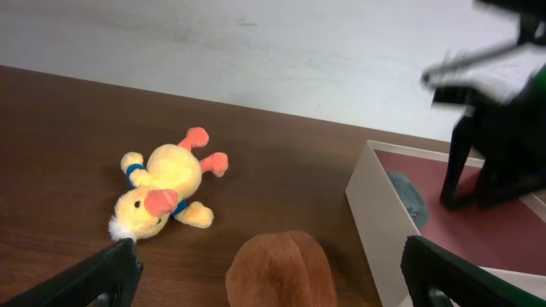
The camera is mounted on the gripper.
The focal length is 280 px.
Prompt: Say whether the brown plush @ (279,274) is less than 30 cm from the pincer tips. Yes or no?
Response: Yes.

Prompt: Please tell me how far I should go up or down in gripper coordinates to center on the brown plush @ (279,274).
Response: 8.5 cm down.

